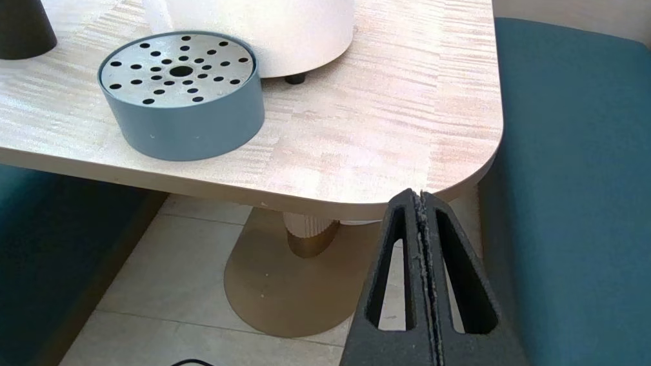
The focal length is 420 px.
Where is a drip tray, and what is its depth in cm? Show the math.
Position in the image: (181, 97)
Edges: (112, 110), (260, 80)
Size in pixels = sqrt((260 - 112)^2 + (110 - 80)^2) = 151 px
Physical size ≈ 11.2 cm
Depth = focal length * physical size / size in pixels = 420 * 11.2 / 151 = 31.2 cm
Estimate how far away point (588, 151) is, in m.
0.885
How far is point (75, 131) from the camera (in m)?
0.348
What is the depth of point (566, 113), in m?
0.972
